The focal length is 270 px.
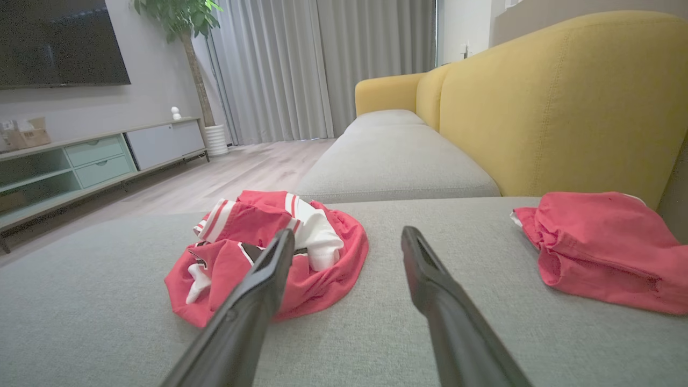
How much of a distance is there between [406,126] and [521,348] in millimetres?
1363

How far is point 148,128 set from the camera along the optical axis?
2.21 m

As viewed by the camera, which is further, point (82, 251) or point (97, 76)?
point (97, 76)

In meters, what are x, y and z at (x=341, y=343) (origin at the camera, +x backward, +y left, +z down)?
(-0.216, 0.002, 0.105)

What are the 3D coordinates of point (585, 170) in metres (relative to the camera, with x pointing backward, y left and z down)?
(-0.525, -0.491, -0.091)

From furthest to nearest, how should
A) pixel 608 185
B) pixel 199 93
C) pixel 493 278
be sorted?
pixel 199 93 > pixel 608 185 > pixel 493 278

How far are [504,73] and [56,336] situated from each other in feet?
3.11

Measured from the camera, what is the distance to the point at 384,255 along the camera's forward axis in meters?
0.32

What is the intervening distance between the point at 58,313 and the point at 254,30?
3955 mm

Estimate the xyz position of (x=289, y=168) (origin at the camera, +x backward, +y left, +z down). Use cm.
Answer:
(-233.5, 48.0, -41.0)

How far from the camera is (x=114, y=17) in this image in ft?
7.22

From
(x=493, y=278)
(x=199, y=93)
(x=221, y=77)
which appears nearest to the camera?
(x=493, y=278)

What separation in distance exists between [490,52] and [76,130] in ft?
8.97

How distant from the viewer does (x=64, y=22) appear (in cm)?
175.1

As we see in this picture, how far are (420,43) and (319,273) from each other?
365.0 centimetres

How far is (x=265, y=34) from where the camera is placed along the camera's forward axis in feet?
10.78

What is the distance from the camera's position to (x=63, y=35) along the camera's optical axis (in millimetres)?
1748

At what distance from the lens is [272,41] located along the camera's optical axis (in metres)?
3.31

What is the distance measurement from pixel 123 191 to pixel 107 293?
2527 millimetres

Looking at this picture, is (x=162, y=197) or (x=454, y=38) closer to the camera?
(x=162, y=197)

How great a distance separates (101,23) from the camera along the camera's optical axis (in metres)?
2.02

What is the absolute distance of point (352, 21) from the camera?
310.4 cm
